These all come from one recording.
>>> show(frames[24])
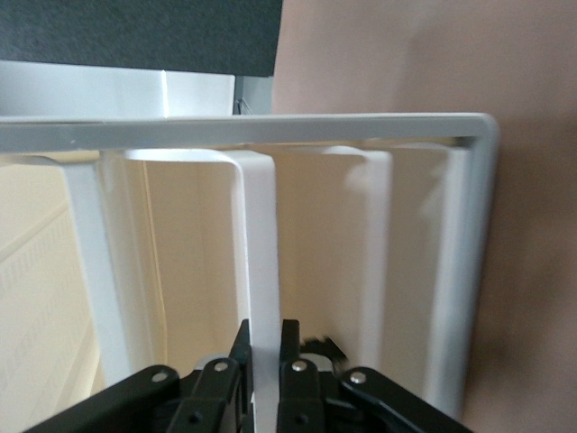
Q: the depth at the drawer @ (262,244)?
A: 127 millimetres
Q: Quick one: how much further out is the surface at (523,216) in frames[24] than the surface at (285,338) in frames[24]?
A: 60 millimetres
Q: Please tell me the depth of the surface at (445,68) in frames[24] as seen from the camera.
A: 247 millimetres
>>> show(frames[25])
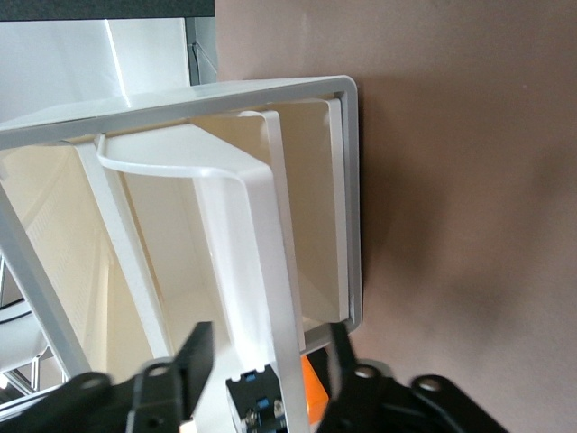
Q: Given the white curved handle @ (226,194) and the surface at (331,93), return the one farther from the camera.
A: the surface at (331,93)
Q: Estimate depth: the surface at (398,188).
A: 300 millimetres
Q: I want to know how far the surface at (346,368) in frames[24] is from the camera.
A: 231 millimetres
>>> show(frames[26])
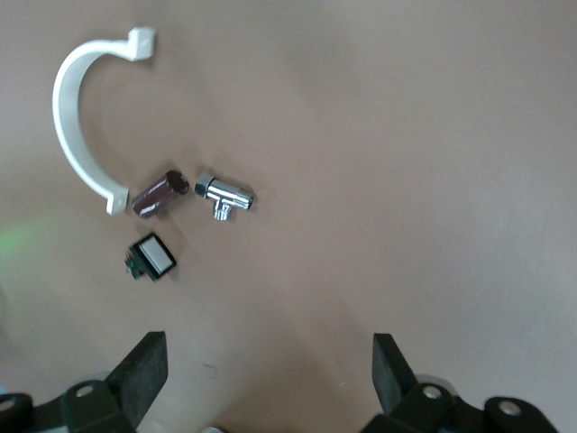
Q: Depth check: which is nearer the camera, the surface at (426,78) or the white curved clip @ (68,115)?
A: the surface at (426,78)
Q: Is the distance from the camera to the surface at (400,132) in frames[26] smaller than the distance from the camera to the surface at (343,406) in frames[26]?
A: yes
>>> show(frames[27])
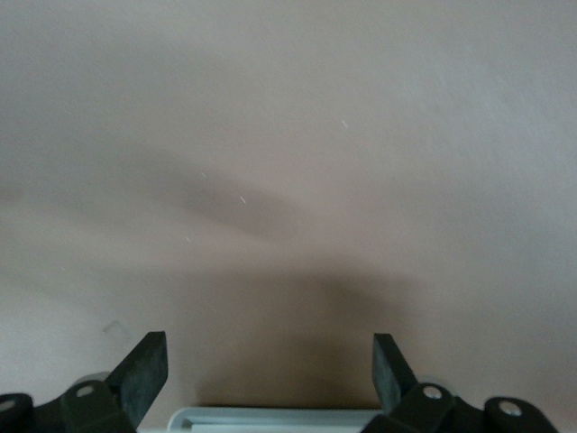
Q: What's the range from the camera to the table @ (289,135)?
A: 254 millimetres
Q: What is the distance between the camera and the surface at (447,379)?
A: 325 millimetres
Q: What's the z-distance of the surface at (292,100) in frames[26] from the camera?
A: 315 millimetres
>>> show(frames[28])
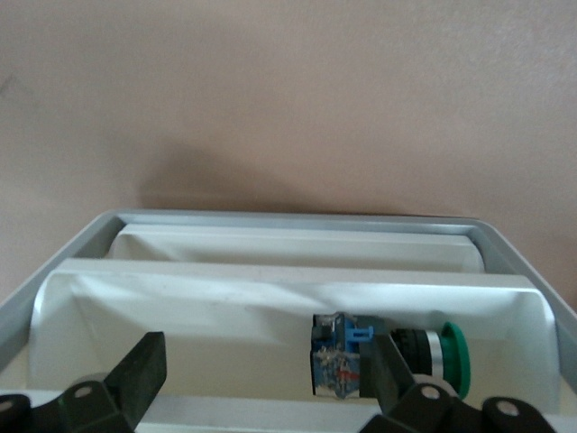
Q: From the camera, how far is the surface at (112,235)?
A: 245 millimetres
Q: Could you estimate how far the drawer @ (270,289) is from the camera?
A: 181 millimetres
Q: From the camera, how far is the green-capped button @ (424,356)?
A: 173 millimetres
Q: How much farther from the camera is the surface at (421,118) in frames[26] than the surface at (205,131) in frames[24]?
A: 146 millimetres
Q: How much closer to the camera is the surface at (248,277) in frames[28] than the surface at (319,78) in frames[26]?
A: 120 millimetres
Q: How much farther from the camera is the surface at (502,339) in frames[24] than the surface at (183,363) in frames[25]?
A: 93 millimetres
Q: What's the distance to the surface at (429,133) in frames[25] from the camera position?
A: 253 millimetres
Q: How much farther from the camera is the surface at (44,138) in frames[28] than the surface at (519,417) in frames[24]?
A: 41 millimetres
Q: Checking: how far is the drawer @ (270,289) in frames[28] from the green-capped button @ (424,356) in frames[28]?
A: 84 millimetres
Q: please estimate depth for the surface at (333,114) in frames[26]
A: 310 millimetres
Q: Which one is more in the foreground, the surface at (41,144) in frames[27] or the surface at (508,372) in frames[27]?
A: the surface at (41,144) in frames[27]
